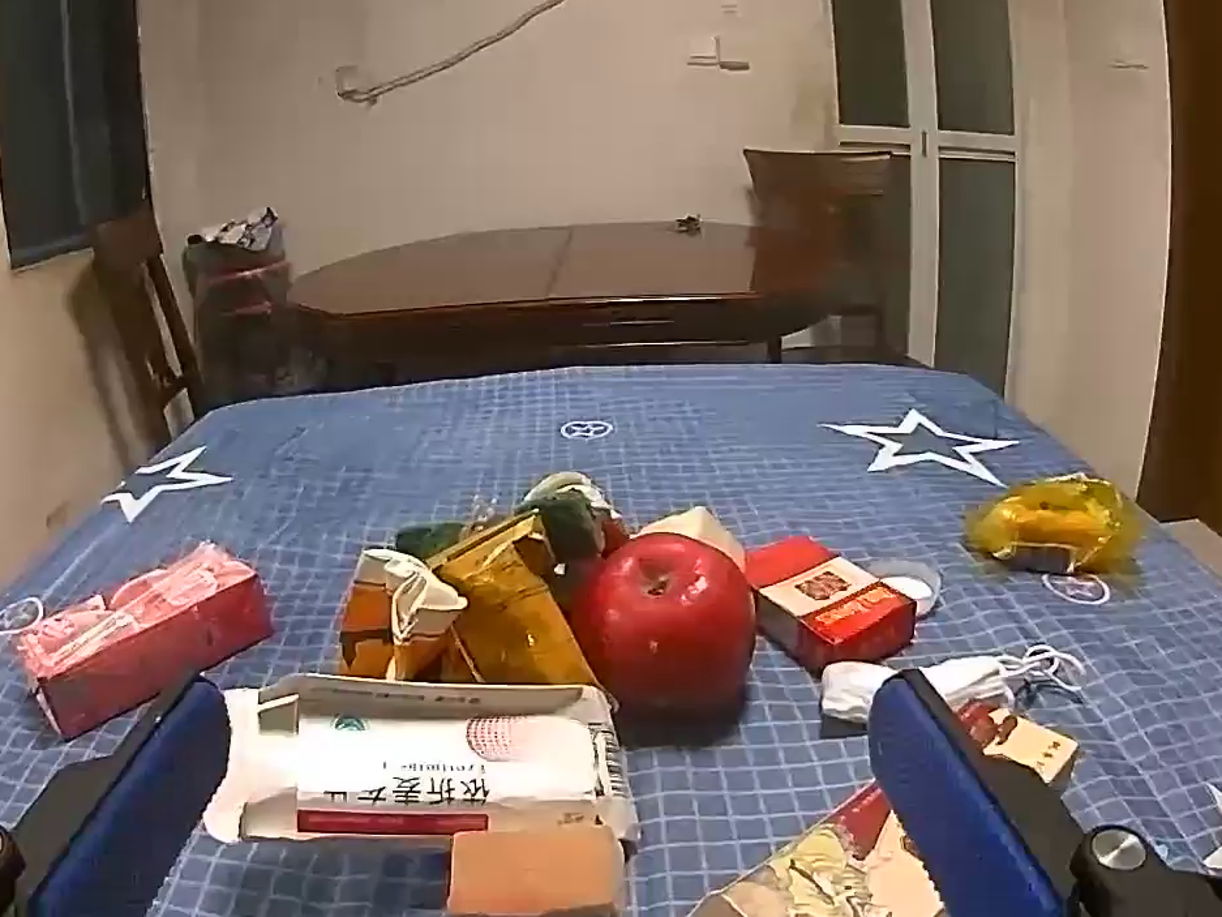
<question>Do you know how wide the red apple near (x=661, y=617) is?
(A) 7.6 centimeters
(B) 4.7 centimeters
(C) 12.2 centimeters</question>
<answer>A</answer>
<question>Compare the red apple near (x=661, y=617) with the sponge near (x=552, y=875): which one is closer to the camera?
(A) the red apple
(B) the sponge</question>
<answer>B</answer>
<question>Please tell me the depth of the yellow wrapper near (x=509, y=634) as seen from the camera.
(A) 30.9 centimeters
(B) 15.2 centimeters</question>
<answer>A</answer>
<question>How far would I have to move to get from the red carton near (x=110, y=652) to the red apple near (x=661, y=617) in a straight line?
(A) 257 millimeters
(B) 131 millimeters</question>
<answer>A</answer>
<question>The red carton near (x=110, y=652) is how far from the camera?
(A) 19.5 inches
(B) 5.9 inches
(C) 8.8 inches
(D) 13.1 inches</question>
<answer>D</answer>
